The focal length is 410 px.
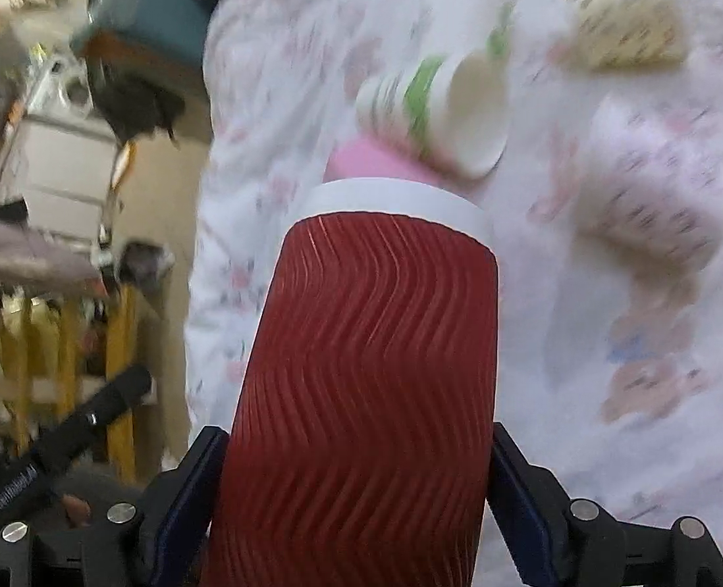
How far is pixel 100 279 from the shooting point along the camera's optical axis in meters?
1.408

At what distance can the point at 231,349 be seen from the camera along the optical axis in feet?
1.083

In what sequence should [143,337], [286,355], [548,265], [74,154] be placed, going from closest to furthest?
[286,355] → [548,265] → [143,337] → [74,154]

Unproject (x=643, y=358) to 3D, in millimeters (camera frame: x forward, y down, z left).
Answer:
(164, 30, -141)

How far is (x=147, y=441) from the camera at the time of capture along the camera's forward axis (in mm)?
1383

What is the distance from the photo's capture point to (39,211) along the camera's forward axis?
1.795 meters

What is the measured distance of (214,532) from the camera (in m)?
0.081

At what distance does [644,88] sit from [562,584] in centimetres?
26.1

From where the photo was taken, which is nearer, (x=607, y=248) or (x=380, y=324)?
(x=380, y=324)

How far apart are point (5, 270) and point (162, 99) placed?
896 mm

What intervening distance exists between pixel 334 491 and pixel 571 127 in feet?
0.785

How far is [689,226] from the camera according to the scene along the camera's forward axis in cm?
12.7

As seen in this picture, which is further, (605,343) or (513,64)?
(513,64)

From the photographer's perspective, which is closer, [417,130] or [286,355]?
[286,355]

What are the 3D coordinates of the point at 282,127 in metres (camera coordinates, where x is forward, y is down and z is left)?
(0.355, -0.158, 0.073)

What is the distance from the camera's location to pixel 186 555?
0.068 m

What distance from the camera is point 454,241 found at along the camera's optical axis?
3.95 inches

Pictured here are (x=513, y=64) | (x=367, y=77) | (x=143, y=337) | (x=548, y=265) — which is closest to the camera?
(x=548, y=265)

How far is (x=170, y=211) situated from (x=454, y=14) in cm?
162.5

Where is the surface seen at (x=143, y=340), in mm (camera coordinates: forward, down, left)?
(1533, 186, 924)

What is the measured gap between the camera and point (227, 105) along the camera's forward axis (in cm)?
42.0

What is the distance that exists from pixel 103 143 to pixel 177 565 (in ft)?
9.606

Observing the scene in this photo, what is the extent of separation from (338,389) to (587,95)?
0.790ft
